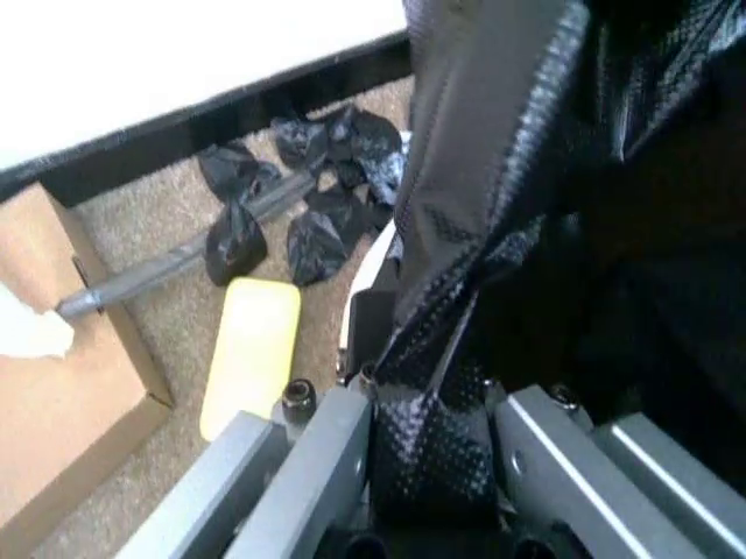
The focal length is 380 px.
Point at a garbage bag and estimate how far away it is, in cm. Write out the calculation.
Pixel: (237, 245)
Endpoints: (205, 248), (260, 230)
Size in pixels = √((260 − 205)² + (248 − 230)²) = 58 px
Physical size ≈ 5.4 cm
Distance from the camera = focal length × physical size / size in pixels = 380 × 5.4 / 58 = 35.4 cm
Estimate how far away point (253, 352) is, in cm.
33.5
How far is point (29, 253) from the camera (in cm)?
30.5
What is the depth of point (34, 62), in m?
0.284
